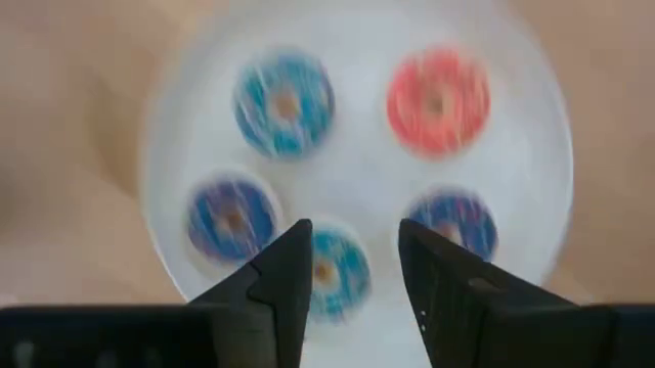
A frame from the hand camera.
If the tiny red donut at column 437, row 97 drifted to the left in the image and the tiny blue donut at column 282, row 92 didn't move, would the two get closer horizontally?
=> yes
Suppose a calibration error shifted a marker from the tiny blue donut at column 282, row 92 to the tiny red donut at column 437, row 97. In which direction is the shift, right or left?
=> right
